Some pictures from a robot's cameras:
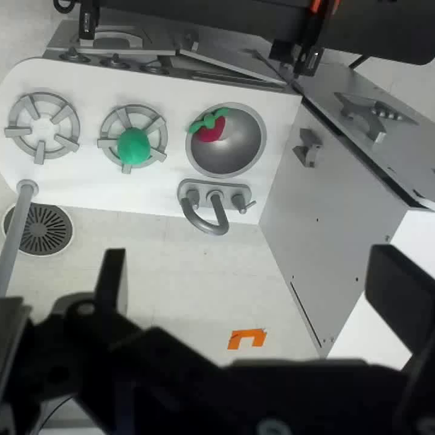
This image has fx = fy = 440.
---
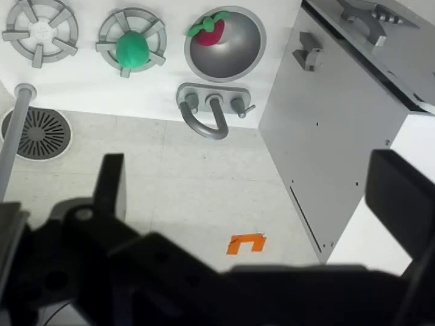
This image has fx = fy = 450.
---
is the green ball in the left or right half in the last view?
left
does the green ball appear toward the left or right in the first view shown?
left
